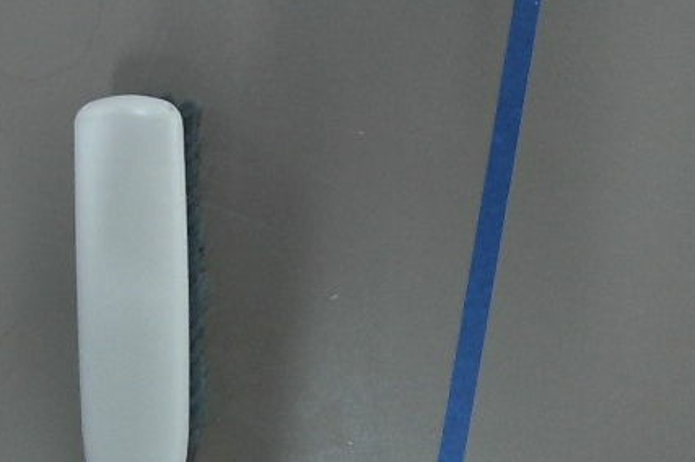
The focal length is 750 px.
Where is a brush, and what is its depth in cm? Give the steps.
Pixel: (131, 331)
Endpoints: (77, 327), (187, 325)
Span in pixels = √((187 − 77)² + (327 − 325)²) = 110 px
Physical span ≈ 4.1 cm
Depth = focal length × physical span ÷ span in pixels = 750 × 4.1 ÷ 110 = 28.0 cm
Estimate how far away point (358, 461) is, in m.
0.305
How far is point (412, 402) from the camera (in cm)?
30.2
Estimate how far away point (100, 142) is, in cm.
25.7
